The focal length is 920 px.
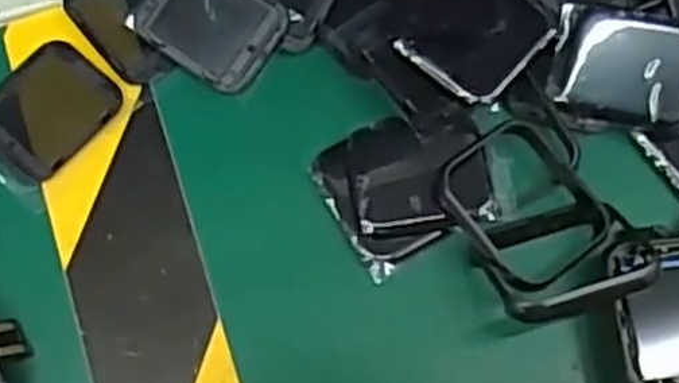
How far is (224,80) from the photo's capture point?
10.90 inches

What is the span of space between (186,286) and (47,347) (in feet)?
0.137

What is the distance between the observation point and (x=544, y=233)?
0.266 metres

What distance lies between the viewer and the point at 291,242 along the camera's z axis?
26.2 cm

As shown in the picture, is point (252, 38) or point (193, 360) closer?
point (193, 360)

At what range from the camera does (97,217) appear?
10.41 inches

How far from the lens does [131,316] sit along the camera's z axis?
25.6 centimetres

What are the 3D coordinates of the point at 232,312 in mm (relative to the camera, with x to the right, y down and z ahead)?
(-30, 34, 257)

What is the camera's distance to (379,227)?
259 mm

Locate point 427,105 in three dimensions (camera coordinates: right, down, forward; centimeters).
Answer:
(2.5, -2.5, 26.7)

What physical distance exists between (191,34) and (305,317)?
0.305 ft

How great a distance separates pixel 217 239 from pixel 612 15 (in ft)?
0.432

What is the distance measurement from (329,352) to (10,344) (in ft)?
0.288

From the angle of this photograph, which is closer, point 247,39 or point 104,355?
point 104,355

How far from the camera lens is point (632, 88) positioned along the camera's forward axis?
27.1 cm

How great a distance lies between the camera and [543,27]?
27.7 centimetres

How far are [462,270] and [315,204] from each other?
1.81 inches

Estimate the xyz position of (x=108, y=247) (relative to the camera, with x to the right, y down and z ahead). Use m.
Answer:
(-0.067, 0.016, 0.262)

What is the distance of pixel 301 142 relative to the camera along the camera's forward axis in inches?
10.71

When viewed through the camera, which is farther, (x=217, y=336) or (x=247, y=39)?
(x=247, y=39)

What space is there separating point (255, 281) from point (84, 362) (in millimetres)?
52
